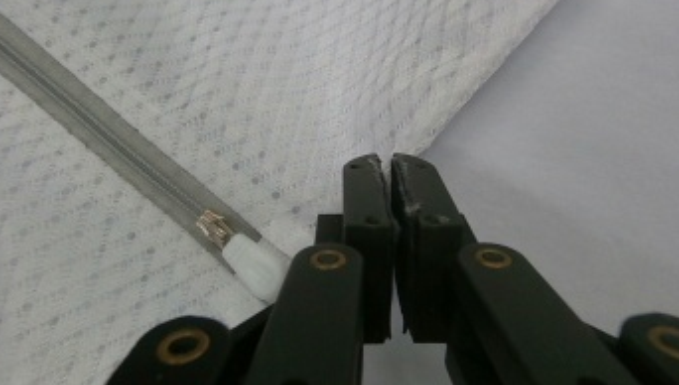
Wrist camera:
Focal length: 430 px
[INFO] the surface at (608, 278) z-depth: 104 millimeters.
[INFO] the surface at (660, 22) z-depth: 119 millimeters.
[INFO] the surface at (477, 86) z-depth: 123 millimeters.
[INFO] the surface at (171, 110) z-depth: 136 millimeters.
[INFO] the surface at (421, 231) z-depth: 74 millimeters.
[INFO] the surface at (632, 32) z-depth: 120 millimeters.
